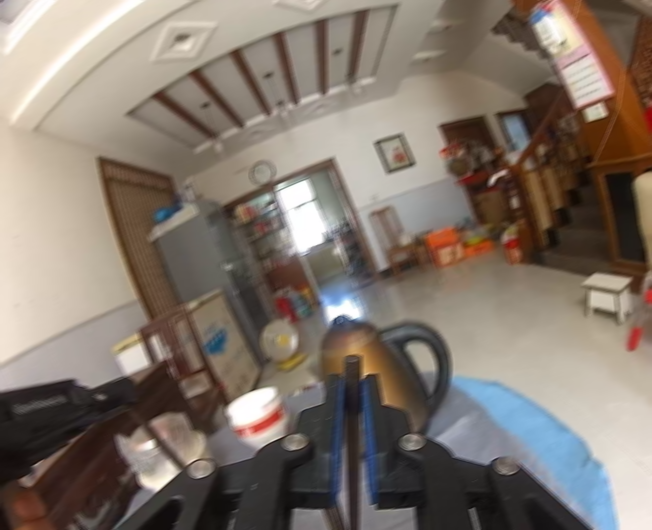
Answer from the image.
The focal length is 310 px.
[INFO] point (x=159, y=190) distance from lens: 10.8 ft.
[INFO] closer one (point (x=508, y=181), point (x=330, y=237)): Point (x=508, y=181).
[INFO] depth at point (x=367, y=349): 1.4 ft.
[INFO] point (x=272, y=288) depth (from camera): 14.6 ft.
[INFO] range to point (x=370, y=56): 9.9 ft.
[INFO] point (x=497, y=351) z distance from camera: 4.9 ft.
